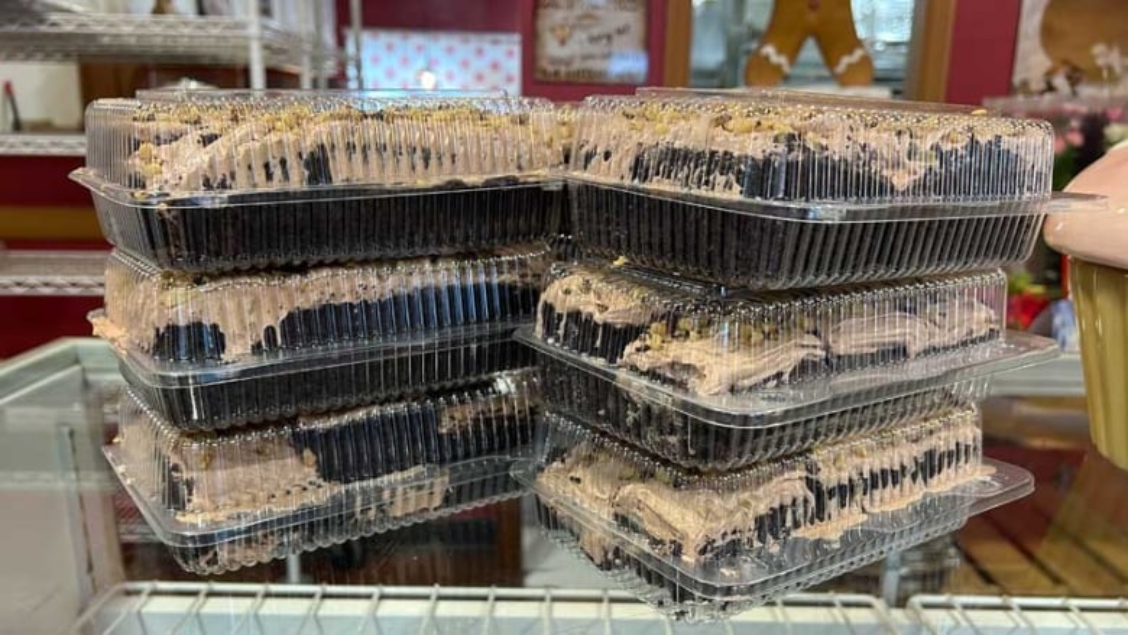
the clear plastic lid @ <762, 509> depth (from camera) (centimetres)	50.0
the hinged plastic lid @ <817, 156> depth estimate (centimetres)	45.7
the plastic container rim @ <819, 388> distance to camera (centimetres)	48.9
